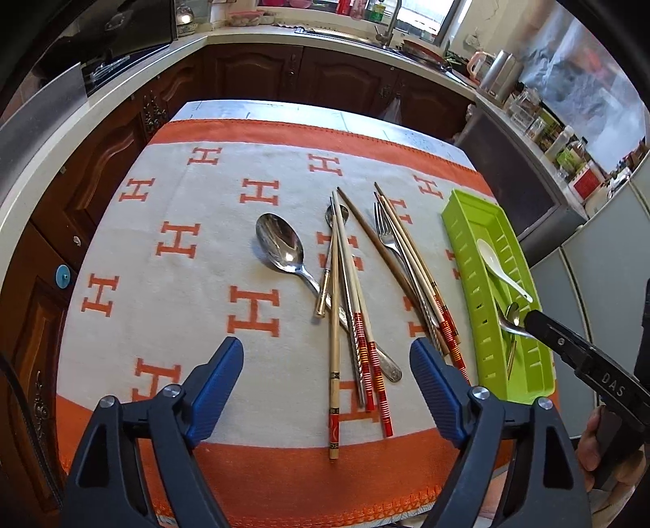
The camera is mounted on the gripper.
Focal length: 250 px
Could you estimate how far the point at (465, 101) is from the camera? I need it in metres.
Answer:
About 0.743 metres
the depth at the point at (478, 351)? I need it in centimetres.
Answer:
About 23.9 centimetres
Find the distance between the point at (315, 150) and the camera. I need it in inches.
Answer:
About 13.7 inches
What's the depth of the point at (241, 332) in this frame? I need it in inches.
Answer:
About 8.1 inches
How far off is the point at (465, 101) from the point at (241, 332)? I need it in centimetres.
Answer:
About 117.2 centimetres
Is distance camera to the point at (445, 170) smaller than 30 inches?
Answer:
Yes
